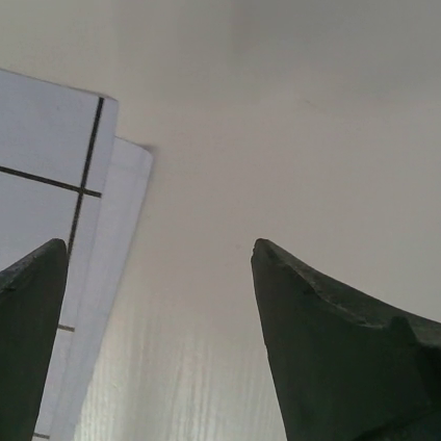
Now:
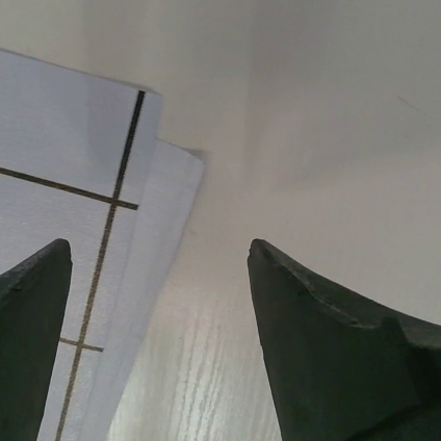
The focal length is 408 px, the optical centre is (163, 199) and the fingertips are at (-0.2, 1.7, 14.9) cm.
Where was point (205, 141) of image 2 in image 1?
[154, 138]
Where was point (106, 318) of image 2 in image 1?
[77, 299]
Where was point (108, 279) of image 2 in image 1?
[78, 261]
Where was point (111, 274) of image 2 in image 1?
[80, 256]
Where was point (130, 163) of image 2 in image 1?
[94, 157]
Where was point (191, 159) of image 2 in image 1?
[143, 153]
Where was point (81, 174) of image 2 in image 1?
[54, 167]
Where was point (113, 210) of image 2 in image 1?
[80, 198]
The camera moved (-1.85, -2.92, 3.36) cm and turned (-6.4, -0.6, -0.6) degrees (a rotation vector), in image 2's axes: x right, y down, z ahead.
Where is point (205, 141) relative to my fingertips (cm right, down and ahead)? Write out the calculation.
Match in image 1: (154, 138)
Lens distortion: small
With the camera's turn undone = (154, 138) rotated by (6.4, 0.6, 0.6) degrees = (159, 90)
Shift in y = 90 − 141 = -51 px
Pixels from centre = 90 − 199 = -109 px
Depth = (focal length × move down − pixels from centre × move ahead) / shift = (408 × (-2.92) − (-109) × 3.36) / (-51) = (-1191.36 − (-366.24)) / (-51) = -825.12 / (-51) = 16.2 cm
Right of the camera = (x − centre x) × depth / focal length = (205 − 163) × 16.2 / 408 = 1.7 cm
Down from the camera = (y − centre y) × depth / focal length = (141 − 199) × 16.2 / 408 = -2.3 cm
From the fingertips = (right, down, depth) − fingertips = (1.7, -2.3, 16.2) − (-0.2, 1.7, 14.9) = (1.9, -4.0, 1.3) cm
Between the fingers? no
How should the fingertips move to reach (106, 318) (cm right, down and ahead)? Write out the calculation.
Match in image 1: (77, 299)
Lens distortion: small
With the camera's turn undone = (77, 299) rotated by (6.4, 0.6, 0.6) degrees = (82, 251)
Shift in y = 251 − 318 = -67 px
Pixels from centre = 251 − 199 = 52 px
Depth = (focal length × move down − pixels from centre × move ahead) / shift = (408 × (-2.92) − 52 × 3.36) / (-67) = (-1191.36 − 174.72) / (-67) = -1366.08 / (-67) = 20.4 cm
Right of the camera = (x − centre x) × depth / focal length = (106 − 163) × 20.4 / 408 = -2.9 cm
Down from the camera = (y − centre y) × depth / focal length = (318 − 199) × 20.4 / 408 = 6.0 cm
From the fingertips = (right, down, depth) − fingertips = (-2.9, 6.0, 20.4) − (-0.2, 1.7, 14.9) = (-2.7, 4.3, 5.5) cm
Between the fingers? no
